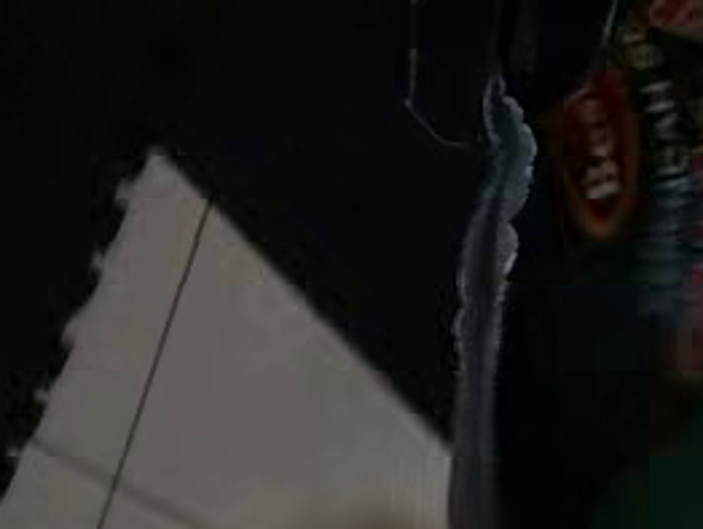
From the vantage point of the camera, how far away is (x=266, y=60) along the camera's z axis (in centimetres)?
71.3

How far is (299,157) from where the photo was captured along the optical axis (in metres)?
0.723

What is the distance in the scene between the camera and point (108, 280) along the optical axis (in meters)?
0.796

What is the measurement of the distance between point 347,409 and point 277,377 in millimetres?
55

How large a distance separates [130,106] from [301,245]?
14.9 cm

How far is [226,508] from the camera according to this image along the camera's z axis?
2.654ft

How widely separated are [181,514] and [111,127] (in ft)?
0.980

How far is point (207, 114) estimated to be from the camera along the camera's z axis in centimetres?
73.5

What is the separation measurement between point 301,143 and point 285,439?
0.216m

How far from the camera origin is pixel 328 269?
734 mm

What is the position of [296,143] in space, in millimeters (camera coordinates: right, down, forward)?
(-37, -80, 721)

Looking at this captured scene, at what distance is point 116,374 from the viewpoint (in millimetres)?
812

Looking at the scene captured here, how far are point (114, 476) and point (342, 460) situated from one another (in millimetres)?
187

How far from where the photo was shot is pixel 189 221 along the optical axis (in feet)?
2.495

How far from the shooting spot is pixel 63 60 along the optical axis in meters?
0.675

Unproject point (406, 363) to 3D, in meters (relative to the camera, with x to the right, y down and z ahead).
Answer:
(0.038, 0.068, 0.735)

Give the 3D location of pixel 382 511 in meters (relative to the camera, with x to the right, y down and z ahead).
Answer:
(0.022, 0.177, 0.770)

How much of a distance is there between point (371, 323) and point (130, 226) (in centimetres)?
19.1
